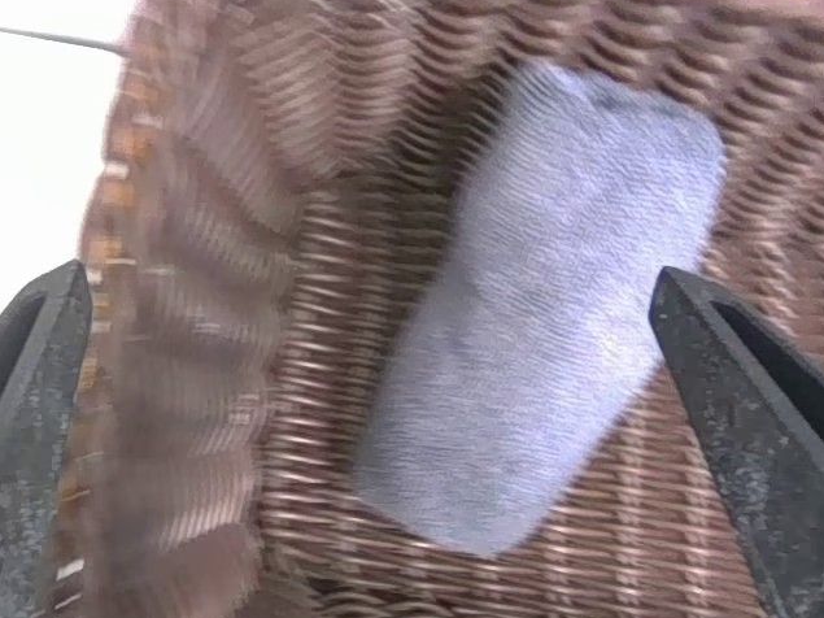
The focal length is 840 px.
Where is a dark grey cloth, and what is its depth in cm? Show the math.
Location: (522, 364)
Endpoints: (443, 544), (641, 92)
Size in the image = √((641 - 443)² + (544 - 92)²) = 493 px
True size ≈ 12.1 cm
Depth = focal length × true size / size in the image = 840 × 12.1 / 493 = 20.6 cm
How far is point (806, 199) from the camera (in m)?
0.247
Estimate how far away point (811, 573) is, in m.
0.083
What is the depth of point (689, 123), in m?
0.196
